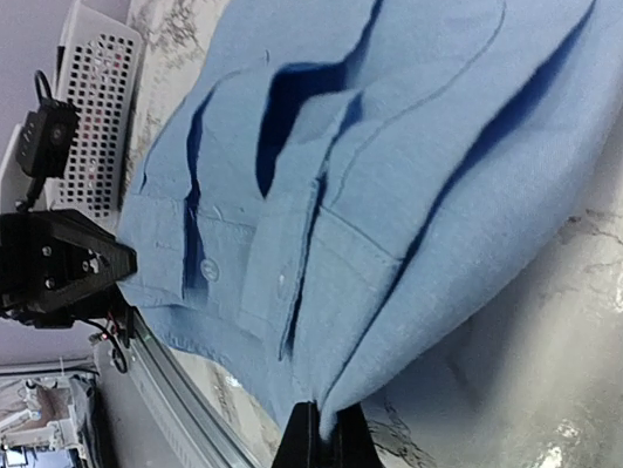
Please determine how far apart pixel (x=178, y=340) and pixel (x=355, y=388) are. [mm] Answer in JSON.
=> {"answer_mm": 169}
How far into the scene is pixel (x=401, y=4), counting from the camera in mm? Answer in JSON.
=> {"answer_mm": 154}
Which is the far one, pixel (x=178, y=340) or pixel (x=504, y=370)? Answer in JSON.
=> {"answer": "pixel (x=178, y=340)"}
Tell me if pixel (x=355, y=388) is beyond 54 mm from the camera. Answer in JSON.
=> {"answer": true}
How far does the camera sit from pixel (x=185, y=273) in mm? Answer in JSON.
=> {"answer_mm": 213}
